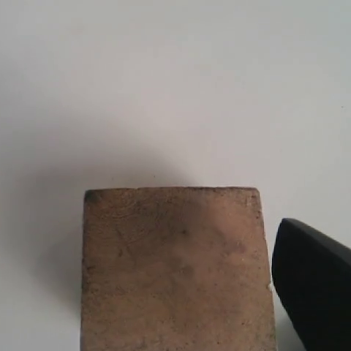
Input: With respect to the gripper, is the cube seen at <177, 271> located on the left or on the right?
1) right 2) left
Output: 1) right
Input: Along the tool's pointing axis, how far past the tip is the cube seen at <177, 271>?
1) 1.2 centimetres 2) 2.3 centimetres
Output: 2) 2.3 centimetres
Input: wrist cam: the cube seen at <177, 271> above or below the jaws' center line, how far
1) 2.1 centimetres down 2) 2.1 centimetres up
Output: 1) 2.1 centimetres down
